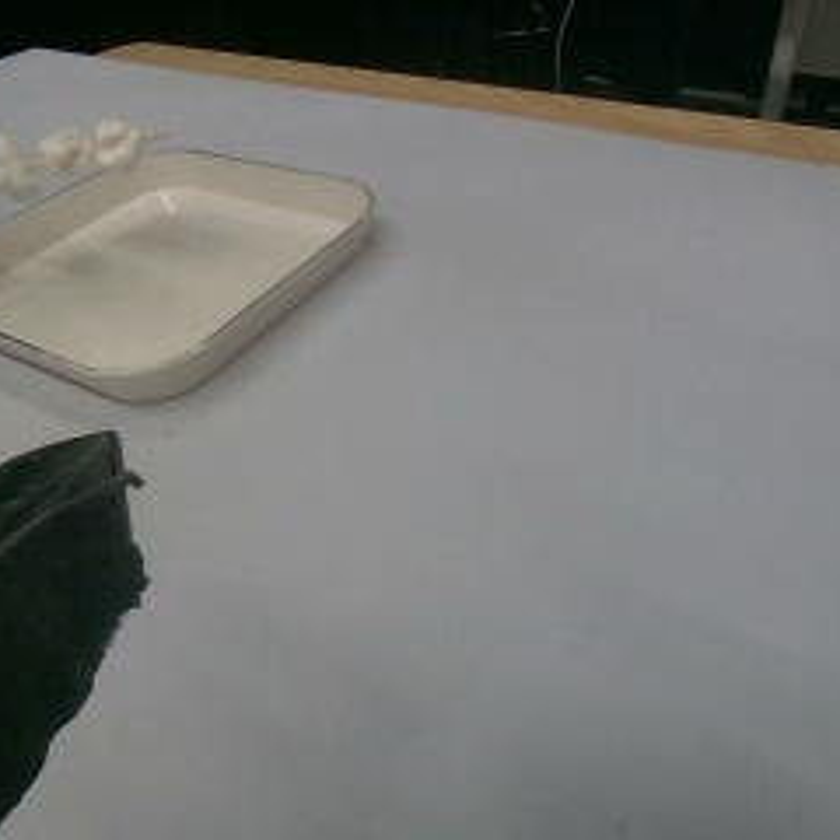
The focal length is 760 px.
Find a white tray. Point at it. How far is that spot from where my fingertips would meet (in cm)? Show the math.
Where the fingertips would meet: pixel (482, 463), depth ≈ 11.2 cm
White tray: pixel (127, 281), depth ≈ 32.0 cm
Forward = object depth - fingertip depth = 32.0 - 11.2 = 20.8 cm
Right of the fingertips ≈ -13.3 cm
Down from the fingertips ≈ -6.5 cm
Distance = √(forward² + right² + down²) = √(20.8² + (-13.3)² + (-6.5)²) = 25.5 cm
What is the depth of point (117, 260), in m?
0.335
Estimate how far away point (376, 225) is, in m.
0.344
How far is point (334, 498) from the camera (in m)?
0.221
